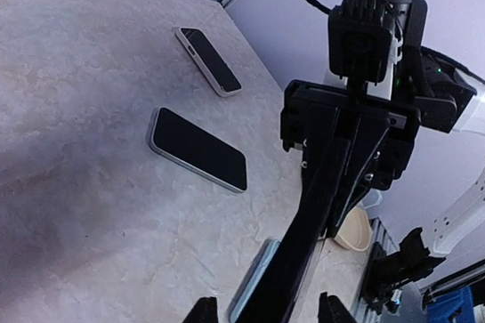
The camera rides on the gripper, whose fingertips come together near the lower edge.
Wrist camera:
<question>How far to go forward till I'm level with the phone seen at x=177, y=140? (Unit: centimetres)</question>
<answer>28.0 cm</answer>
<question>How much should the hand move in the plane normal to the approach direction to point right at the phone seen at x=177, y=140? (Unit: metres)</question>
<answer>0.105 m to the left, 0.060 m down</answer>
